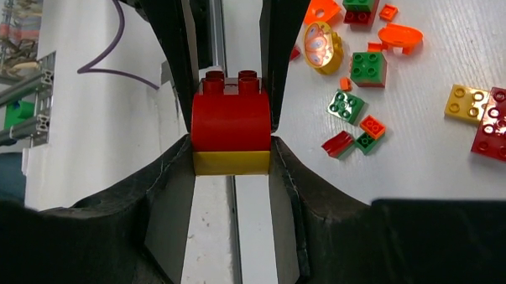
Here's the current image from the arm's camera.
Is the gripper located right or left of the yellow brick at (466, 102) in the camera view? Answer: left
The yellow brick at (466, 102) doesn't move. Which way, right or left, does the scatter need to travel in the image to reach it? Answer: right
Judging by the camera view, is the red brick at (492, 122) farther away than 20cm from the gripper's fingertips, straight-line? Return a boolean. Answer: true
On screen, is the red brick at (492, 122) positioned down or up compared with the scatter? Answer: down
